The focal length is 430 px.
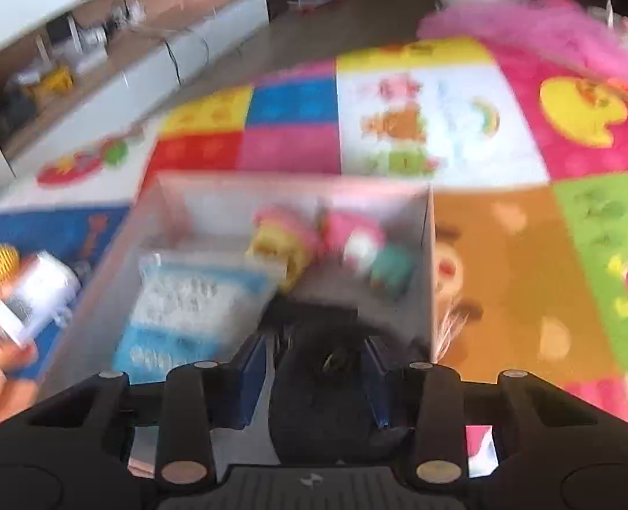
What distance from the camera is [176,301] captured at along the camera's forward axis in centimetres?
23.9

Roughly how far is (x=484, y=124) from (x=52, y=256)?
0.44 meters

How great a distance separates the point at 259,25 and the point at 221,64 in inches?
18.57

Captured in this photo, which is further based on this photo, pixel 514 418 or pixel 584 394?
pixel 584 394

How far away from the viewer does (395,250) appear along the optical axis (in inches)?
10.54

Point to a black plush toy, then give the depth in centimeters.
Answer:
(323, 396), 17.4 centimeters

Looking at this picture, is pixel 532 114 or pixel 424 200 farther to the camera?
pixel 532 114

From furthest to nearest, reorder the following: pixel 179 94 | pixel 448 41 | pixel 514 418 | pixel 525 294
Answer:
1. pixel 179 94
2. pixel 448 41
3. pixel 525 294
4. pixel 514 418

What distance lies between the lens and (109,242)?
35.3cm

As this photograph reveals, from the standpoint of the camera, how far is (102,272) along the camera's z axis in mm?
242

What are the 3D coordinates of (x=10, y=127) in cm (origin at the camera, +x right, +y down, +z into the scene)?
(-96.1, -39.9, 107.8)

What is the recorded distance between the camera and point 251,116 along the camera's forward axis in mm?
448

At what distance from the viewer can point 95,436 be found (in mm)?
61

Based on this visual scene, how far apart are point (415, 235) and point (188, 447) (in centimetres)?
22.8

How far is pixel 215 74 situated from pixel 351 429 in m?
1.84

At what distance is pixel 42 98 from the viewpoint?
3.810 ft

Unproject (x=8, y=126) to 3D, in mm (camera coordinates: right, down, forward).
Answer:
(-962, -398, 1066)

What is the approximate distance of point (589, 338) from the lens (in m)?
0.27

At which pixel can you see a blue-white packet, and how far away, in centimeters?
(189,311), 23.4 centimeters
